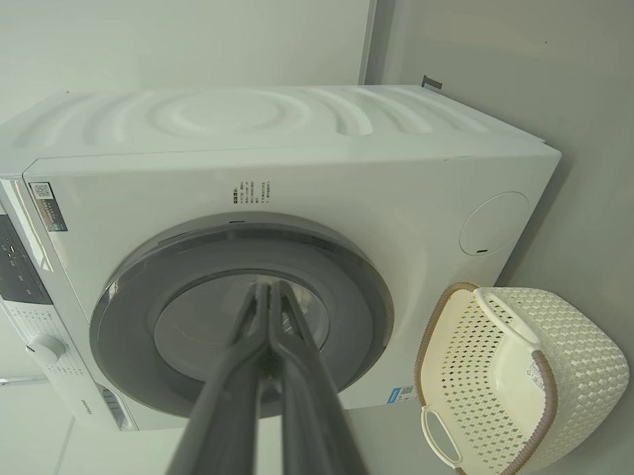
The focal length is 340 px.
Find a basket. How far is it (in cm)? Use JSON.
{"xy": [581, 360], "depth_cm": 37.7}
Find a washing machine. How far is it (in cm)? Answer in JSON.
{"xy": [246, 124], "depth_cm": 48.7}
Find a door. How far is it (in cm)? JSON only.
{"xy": [122, 324], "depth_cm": 48.1}
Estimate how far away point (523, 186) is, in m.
0.44
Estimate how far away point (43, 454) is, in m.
1.22
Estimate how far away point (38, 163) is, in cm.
38.5
